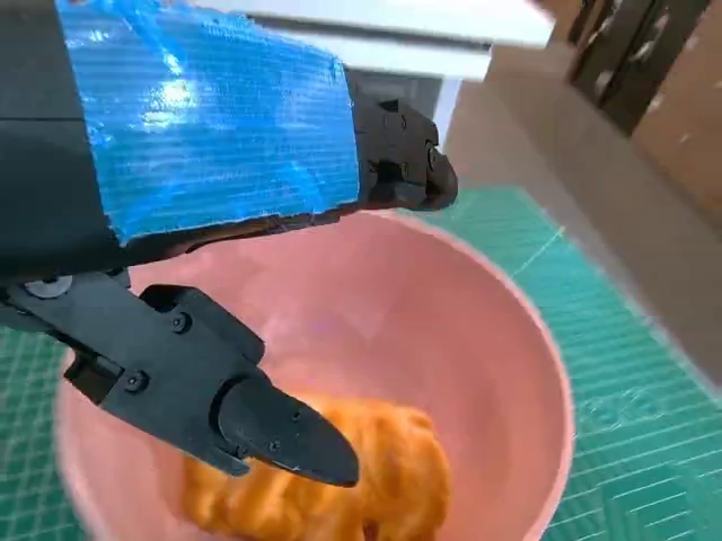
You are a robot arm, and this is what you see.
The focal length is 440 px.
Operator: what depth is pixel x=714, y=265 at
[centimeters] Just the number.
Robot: 170.6
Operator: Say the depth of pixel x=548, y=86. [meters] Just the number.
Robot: 2.931
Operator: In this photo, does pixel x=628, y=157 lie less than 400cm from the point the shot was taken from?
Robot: yes
